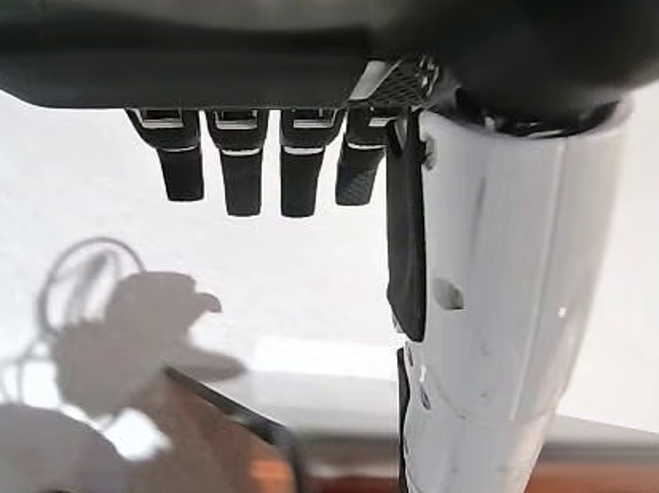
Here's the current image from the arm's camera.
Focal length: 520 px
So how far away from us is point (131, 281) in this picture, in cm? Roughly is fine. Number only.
53

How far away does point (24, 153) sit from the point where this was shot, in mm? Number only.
515

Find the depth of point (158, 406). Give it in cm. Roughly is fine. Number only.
50

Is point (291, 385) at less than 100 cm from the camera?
Yes.

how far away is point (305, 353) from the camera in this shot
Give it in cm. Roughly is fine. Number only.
59

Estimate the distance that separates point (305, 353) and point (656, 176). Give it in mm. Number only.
775

